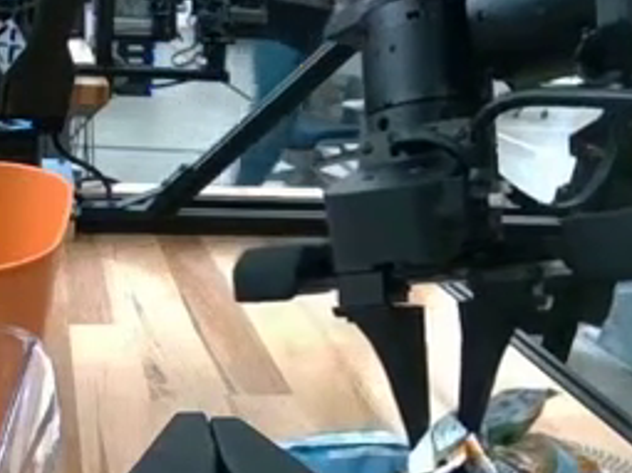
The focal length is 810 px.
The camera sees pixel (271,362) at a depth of 52.4 centimetres.
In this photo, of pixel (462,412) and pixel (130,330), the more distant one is pixel (130,330).
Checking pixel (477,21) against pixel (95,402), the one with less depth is pixel (477,21).
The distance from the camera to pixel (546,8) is 34.1 centimetres.
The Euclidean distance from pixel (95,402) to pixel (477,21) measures 27.5 centimetres.
